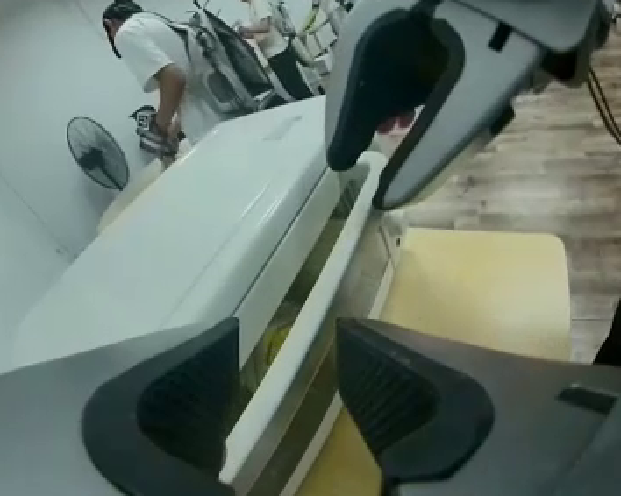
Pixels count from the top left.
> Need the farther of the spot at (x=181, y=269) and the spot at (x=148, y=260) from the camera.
The spot at (x=148, y=260), by depth.
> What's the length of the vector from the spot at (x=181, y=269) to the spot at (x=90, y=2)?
Around 374.3 cm, point to point.
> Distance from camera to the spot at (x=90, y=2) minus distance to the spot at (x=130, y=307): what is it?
Just about 135.8 cm.
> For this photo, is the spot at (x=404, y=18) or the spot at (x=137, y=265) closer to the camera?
Should be the spot at (x=404, y=18).
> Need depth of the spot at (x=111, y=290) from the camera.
Roughly 17.9 cm from the viewpoint.
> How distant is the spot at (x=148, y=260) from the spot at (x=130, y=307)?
Looks like 4.3 cm.
